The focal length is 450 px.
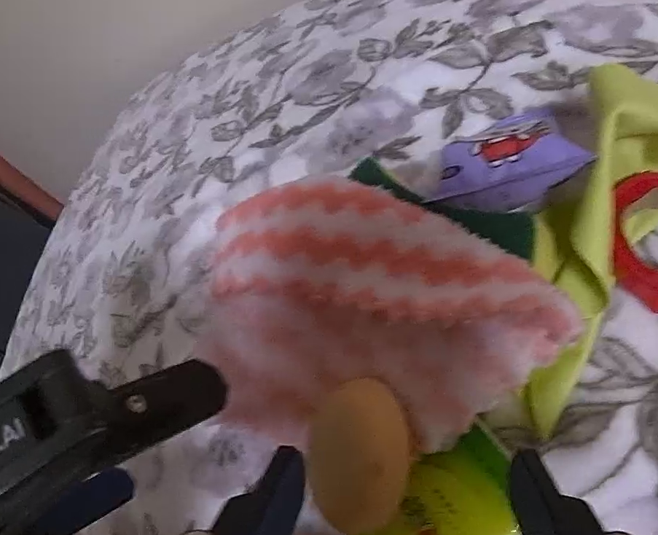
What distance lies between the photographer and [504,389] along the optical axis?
0.120 meters

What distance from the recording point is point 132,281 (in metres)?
0.358

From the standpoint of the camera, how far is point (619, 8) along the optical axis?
0.209 m

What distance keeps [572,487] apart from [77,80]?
3.354 ft

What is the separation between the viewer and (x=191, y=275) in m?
0.308

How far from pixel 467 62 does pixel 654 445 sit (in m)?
0.235

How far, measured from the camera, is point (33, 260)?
50.47 inches

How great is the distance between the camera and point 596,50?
0.677ft

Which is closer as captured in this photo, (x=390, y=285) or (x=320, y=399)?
(x=390, y=285)

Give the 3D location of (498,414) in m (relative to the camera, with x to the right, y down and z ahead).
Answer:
(0.063, 0.054, 0.152)

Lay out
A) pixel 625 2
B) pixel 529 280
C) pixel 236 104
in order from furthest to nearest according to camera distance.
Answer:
pixel 236 104, pixel 625 2, pixel 529 280

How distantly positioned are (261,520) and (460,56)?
26.8 cm

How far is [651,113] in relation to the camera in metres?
0.128

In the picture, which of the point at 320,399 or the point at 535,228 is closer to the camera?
the point at 535,228

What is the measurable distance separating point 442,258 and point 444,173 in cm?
5.0

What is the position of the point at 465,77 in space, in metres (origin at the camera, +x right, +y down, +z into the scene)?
(0.080, -0.121, 0.254)

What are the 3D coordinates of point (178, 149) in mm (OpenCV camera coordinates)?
(-160, -127, 444)

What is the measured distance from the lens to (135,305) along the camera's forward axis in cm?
34.0

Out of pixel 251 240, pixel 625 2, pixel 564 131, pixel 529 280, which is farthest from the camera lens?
pixel 625 2

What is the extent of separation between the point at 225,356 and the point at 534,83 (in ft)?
0.707

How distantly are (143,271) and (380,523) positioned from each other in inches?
11.85

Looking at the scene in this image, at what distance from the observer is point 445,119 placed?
9.65 inches

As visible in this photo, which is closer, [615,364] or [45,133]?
[615,364]
